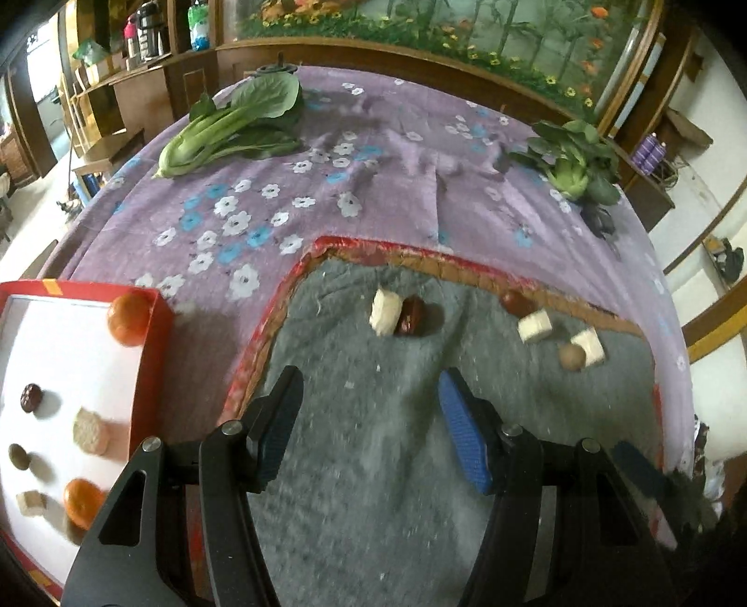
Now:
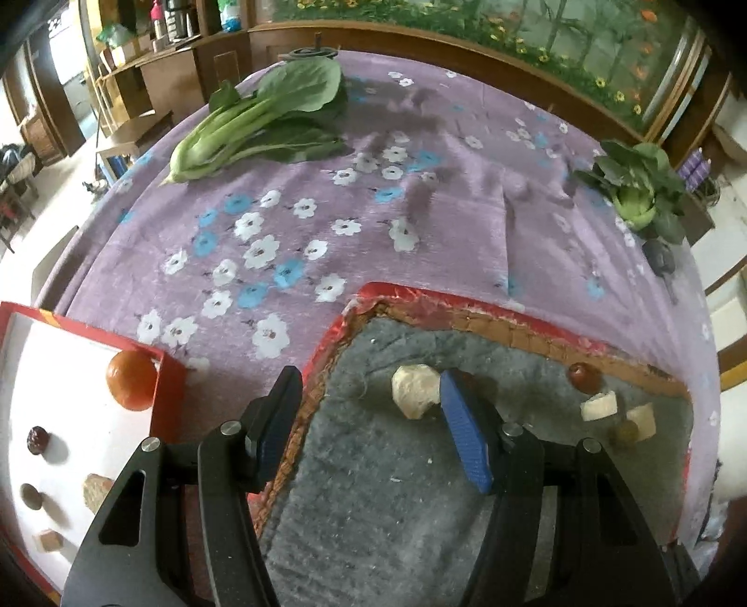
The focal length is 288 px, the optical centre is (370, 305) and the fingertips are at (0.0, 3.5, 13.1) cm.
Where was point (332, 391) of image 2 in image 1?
[293, 312]
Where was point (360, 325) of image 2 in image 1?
[314, 266]
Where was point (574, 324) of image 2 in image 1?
[502, 264]
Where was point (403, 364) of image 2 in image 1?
[349, 290]
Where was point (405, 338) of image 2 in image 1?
[350, 272]
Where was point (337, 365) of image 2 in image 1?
[296, 293]
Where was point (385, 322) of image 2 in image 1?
[334, 262]
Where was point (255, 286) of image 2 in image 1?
[231, 247]
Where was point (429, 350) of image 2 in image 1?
[370, 279]
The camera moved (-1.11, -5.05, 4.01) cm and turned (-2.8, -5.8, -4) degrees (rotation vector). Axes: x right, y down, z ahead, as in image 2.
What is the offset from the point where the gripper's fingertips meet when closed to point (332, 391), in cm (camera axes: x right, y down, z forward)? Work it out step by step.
Match in image 1: (293, 312)
Lens distortion: small
Without the rotation = (293, 312) rotated by (2.8, 5.8, 4) degrees = (324, 294)
Shift in y = 294 - 391 = -97 px
Pixels from centre = 294 - 305 = -11 px
Depth = (focal length × move down - pixels from centre × move ahead) / shift = (288 × (-5.05) - (-11) × 4.01) / (-97) = (-1454.4 - (-44.11)) / (-97) = -1410.29 / (-97) = 14.5 cm
Right of the camera ≈ -2.0 cm
Down from the camera ≈ 4.5 cm
From the fingertips = (right, down, depth) - fingertips = (-2.0, 4.5, 14.5) - (0.0, 3.5, 13.1) = (-2.0, 1.0, 1.4) cm
Would closing now pinch that exact spot? maybe
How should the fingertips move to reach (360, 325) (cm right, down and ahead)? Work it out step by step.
Match in image 1: (314, 266)
Lens distortion: small
Without the rotation = (314, 266) rotated by (2.8, 5.8, 4) degrees = (347, 249)
Shift in y = 249 - 325 = -76 px
Pixels from centre = 249 - 305 = -56 px
Depth = (focal length × move down - pixels from centre × move ahead) / shift = (288 × (-5.05) - (-56) × 4.01) / (-76) = (-1454.4 - (-224.56)) / (-76) = -1229.84 / (-76) = 16.2 cm
Right of the camera = (x - centre x) × depth / focal length = (360 - 370) × 16.2 / 288 = -0.6 cm
Down from the camera = (y - centre y) × depth / focal length = (325 - 305) × 16.2 / 288 = 1.1 cm
From the fingertips = (right, down, depth) - fingertips = (-0.6, 1.1, 16.2) - (0.0, 3.5, 13.1) = (-0.6, -2.4, 3.1) cm
Would closing now pinch that exact spot? no
